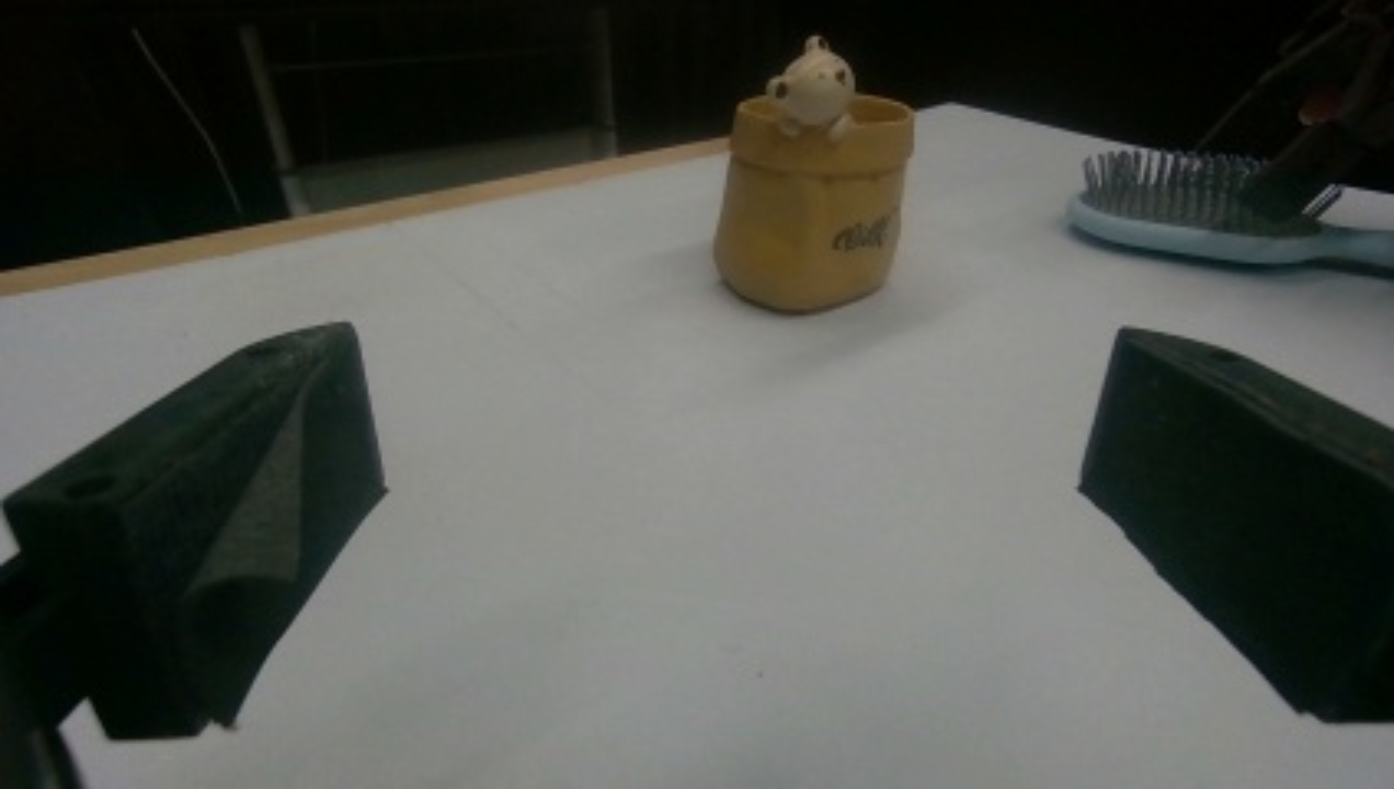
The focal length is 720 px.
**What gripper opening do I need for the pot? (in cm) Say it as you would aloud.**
Seven centimetres

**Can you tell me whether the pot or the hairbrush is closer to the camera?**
The pot

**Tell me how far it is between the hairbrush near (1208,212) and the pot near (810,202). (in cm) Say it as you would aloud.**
Twenty-three centimetres

